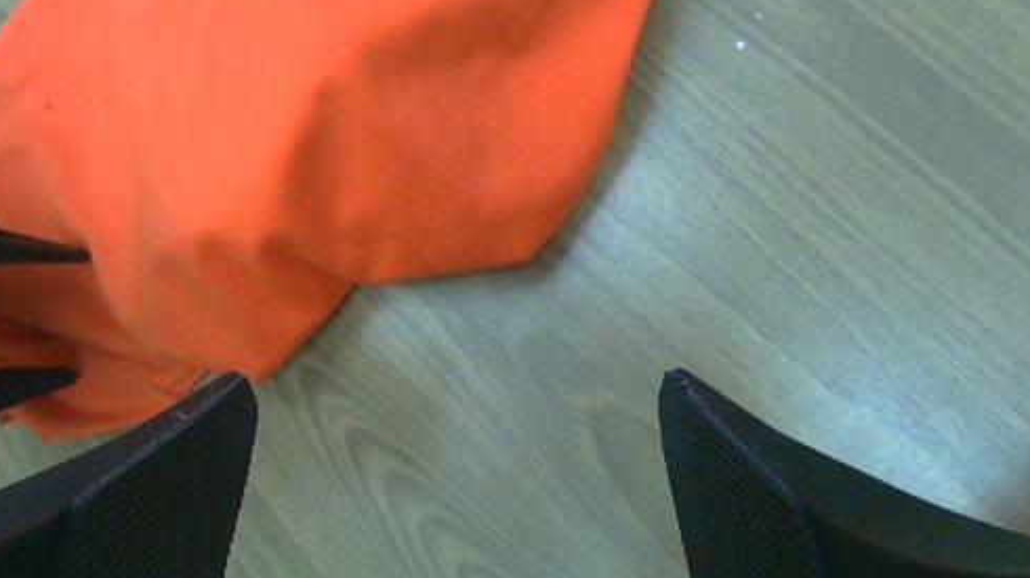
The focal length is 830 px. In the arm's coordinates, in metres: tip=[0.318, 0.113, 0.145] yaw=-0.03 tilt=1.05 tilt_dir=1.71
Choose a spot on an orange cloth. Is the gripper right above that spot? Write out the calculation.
Orange cloth: at (314, 51)
Spot straight below the gripper: (576, 399)
Gap right in the image ≈ -0.060 m
Gap up in the image ≈ 0.099 m
Image right, in the arm's axes = (cos(yaw), sin(yaw)) = (cos(-0.03), sin(-0.03)) = (1.000, -0.030)
Image up, in the arm's axes = (-sin(yaw), cos(yaw)) = (0.030, 1.000)
Move = gap right · image right + gap up · image up = -0.060 · (1.000, -0.030) + 0.099 · (0.030, 1.000) = (-0.057, 0.101) m
Target = tip + move = (0.318, 0.113) + (-0.057, 0.101) = (0.261, 0.214) m
Length of the move = √((-0.057)² + 0.101²) = 0.116 m
Lined up (within 0.02 m)? 0.116 ≥ 0.02, so no
